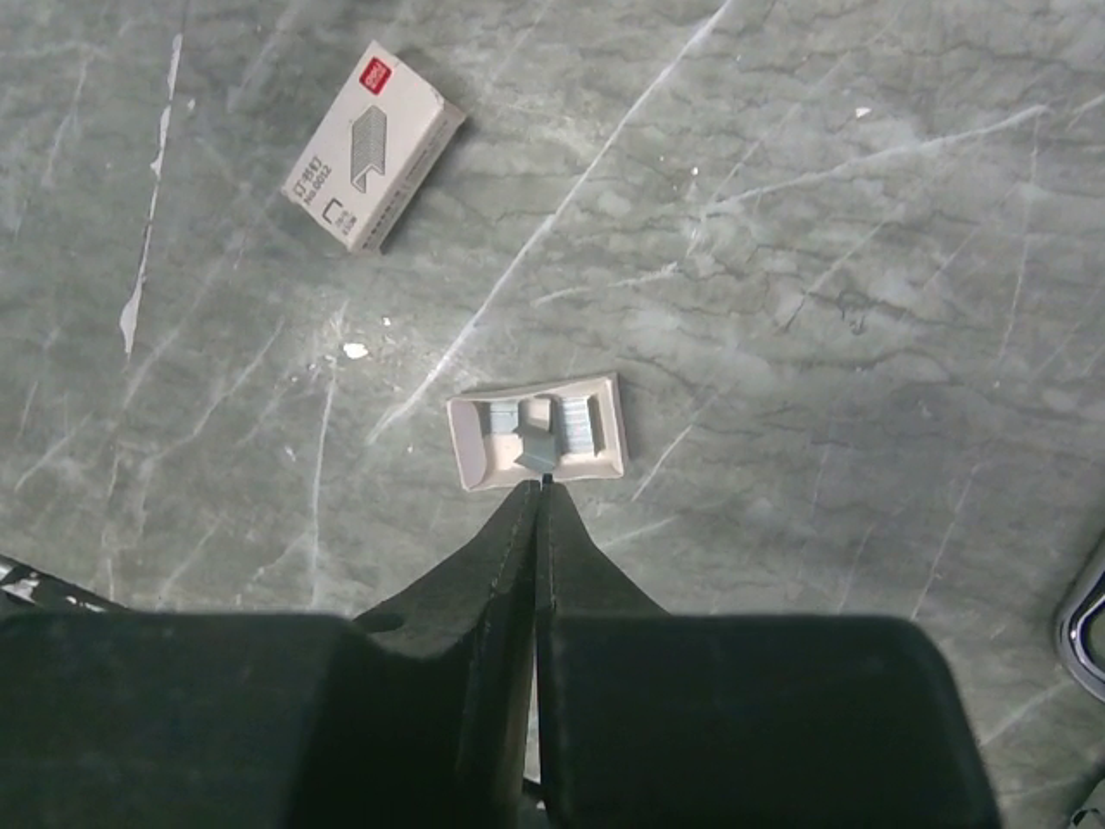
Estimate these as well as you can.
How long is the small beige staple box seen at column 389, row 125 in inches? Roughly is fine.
2 in
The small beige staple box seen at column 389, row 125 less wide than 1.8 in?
yes
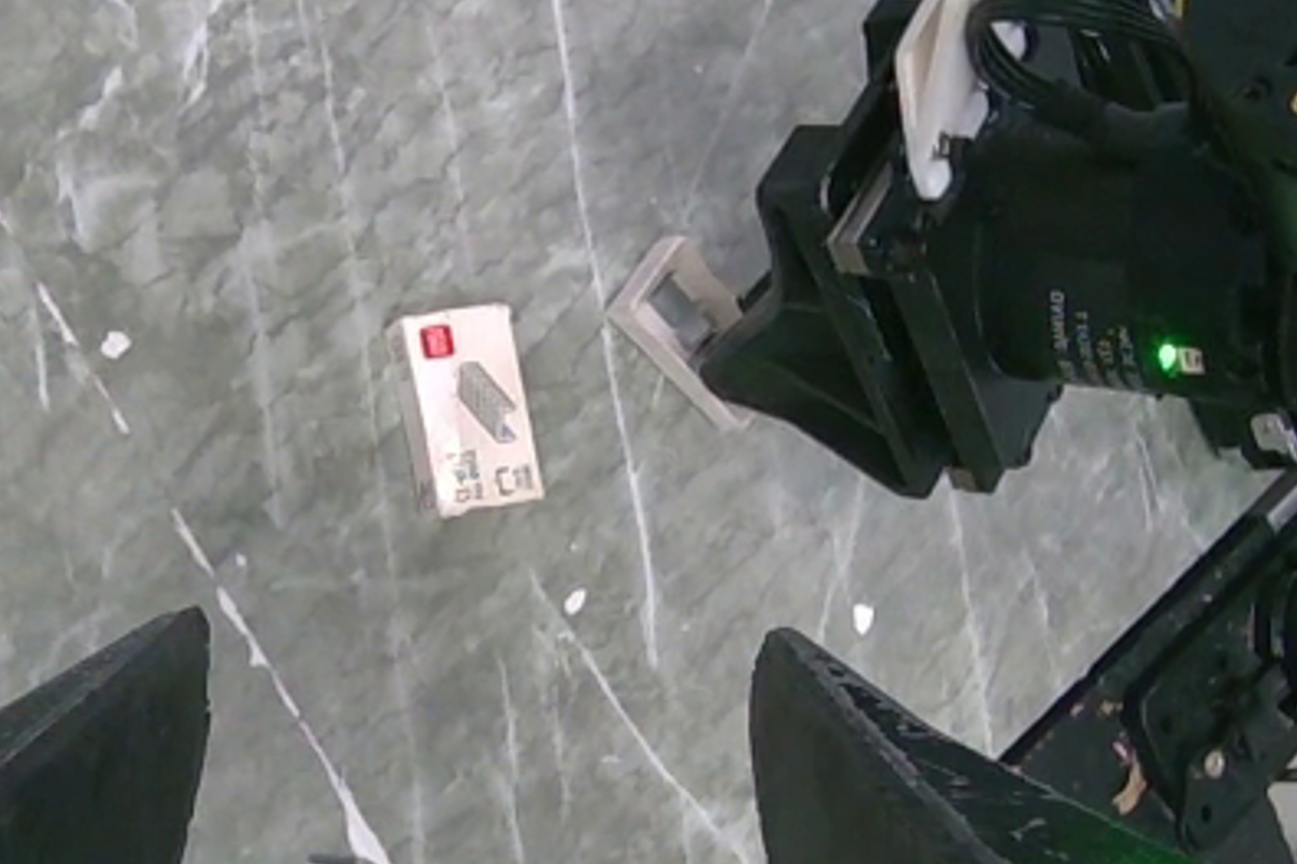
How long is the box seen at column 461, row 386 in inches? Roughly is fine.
2 in
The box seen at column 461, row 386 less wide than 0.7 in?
no
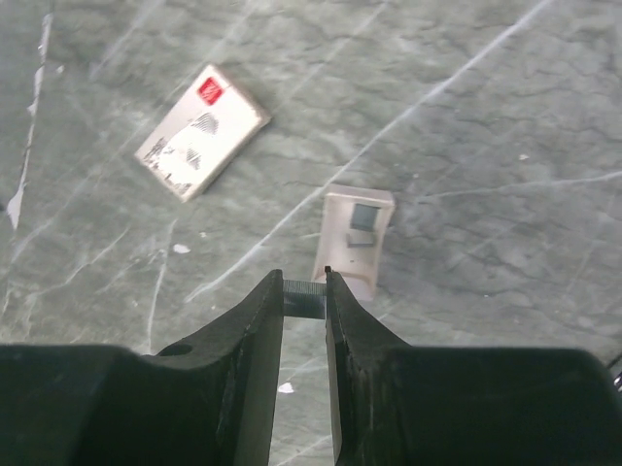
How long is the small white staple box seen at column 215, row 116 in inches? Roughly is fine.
2 in
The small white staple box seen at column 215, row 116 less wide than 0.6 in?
no
